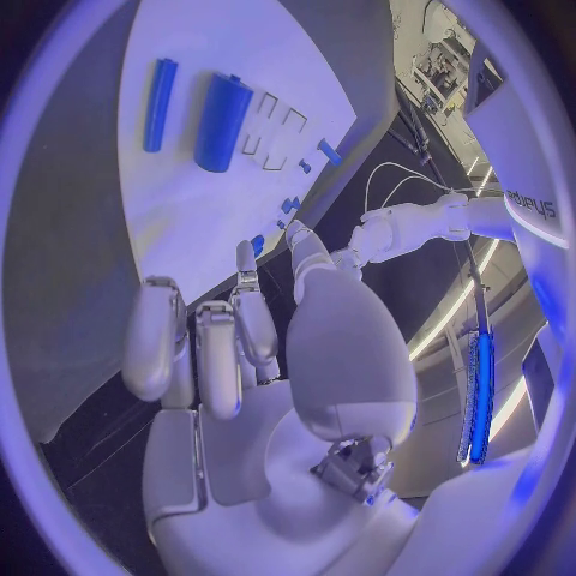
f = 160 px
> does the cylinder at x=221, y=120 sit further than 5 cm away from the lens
Yes
